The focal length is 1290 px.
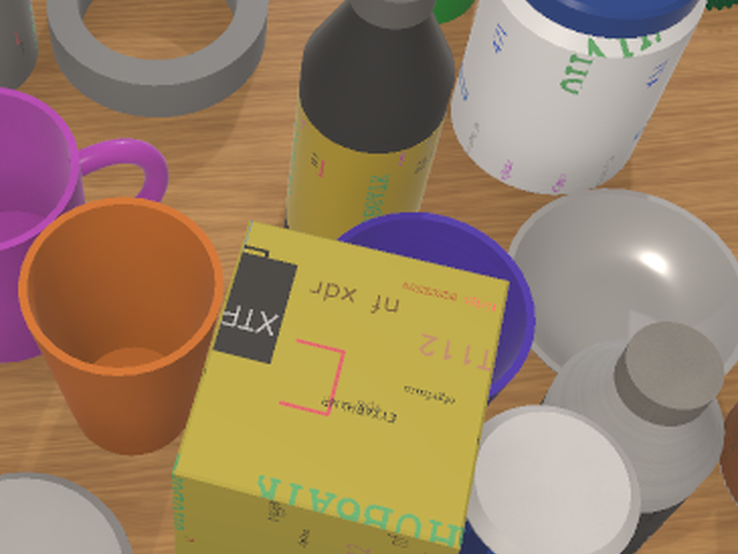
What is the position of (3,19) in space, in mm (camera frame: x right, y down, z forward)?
(-159, -112, 547)

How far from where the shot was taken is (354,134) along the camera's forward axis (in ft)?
1.54

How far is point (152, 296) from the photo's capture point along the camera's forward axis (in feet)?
1.65

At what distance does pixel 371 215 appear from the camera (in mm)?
516

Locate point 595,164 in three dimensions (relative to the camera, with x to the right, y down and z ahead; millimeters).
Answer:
(97, -49, 577)

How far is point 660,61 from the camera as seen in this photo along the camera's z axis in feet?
1.72

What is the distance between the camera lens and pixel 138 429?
0.48 meters

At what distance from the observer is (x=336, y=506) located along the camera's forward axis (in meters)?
0.30

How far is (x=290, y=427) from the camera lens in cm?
30.8

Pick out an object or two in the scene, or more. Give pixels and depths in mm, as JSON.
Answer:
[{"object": "jar", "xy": [579, 29], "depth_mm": 504}]

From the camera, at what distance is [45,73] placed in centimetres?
60.3
